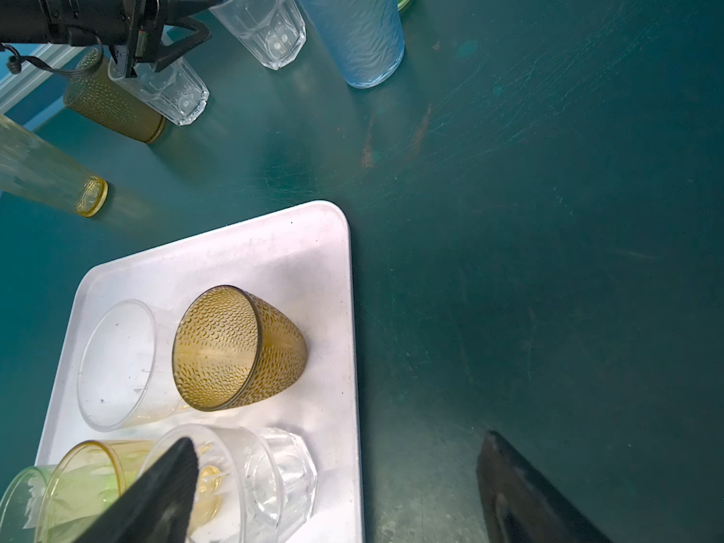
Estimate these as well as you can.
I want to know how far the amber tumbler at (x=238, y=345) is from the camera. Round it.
Its depth is about 27 cm.
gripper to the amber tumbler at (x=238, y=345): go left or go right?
I'd say left.
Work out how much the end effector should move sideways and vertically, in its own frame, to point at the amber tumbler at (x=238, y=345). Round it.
It's 7 cm to the left and 9 cm down in the gripper's frame.
